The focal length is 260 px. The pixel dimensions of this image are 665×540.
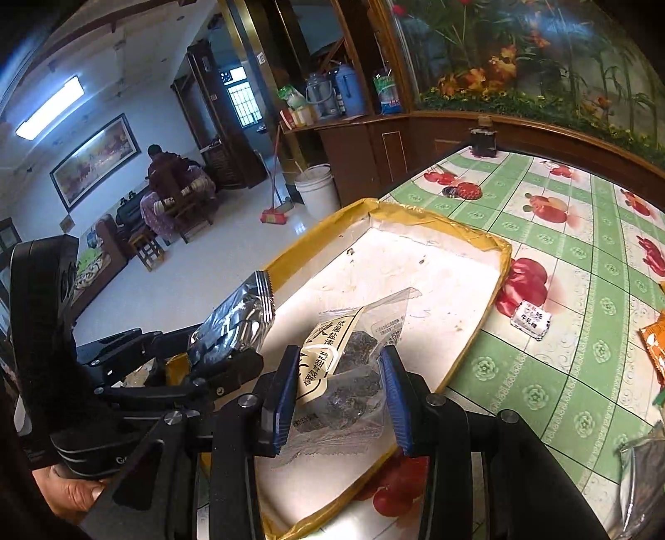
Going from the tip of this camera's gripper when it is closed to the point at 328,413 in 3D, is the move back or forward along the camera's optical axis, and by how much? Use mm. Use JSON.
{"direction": "back", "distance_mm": 25}

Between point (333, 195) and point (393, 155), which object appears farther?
point (333, 195)

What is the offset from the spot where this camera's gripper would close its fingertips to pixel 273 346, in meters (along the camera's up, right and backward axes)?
(-0.020, -0.063, -0.100)

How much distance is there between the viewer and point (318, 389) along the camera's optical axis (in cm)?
10.0

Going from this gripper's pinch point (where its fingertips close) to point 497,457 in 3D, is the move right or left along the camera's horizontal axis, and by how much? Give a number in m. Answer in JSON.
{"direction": "right", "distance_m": 0.045}

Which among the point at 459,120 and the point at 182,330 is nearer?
the point at 182,330

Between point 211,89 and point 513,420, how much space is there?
154.45 inches

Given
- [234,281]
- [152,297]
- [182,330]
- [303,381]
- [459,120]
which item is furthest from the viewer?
[152,297]

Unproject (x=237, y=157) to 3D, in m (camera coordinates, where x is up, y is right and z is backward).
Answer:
(1.810, -1.425, -3.072)

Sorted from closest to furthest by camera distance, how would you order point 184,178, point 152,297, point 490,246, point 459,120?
1. point 490,246
2. point 459,120
3. point 152,297
4. point 184,178

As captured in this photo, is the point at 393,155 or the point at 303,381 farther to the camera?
the point at 393,155

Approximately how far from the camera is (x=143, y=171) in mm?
3255

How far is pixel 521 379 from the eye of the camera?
0.143 meters

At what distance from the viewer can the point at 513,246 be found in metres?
0.235

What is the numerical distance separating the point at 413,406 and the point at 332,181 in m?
1.877

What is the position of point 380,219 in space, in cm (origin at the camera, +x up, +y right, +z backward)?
(7.8, 4.9, -29.3)

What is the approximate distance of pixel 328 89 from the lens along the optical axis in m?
1.222

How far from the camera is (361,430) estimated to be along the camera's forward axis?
0.113 meters

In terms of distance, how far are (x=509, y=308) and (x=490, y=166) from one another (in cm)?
35.0

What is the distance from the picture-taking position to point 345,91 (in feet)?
3.951

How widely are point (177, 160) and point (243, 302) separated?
9.885ft

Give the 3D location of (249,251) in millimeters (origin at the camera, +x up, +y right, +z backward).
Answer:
(279, -722, -1952)

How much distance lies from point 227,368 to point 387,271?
0.601 ft

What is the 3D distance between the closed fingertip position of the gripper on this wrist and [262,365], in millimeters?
55

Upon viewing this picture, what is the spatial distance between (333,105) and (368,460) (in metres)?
1.712

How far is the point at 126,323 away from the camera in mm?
1808

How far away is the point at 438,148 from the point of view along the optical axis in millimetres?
1135
